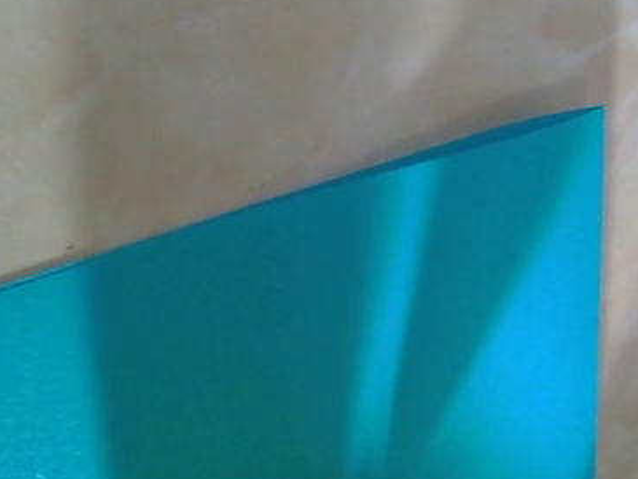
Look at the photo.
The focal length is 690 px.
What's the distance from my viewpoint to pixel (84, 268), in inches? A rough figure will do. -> ~3 in
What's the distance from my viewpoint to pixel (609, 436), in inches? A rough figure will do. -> ~5 in
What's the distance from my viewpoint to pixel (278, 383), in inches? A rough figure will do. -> ~3 in
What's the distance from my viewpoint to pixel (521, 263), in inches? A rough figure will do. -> ~4 in
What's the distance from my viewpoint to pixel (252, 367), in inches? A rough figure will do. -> ~3 in
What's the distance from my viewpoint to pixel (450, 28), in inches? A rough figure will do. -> ~3 in
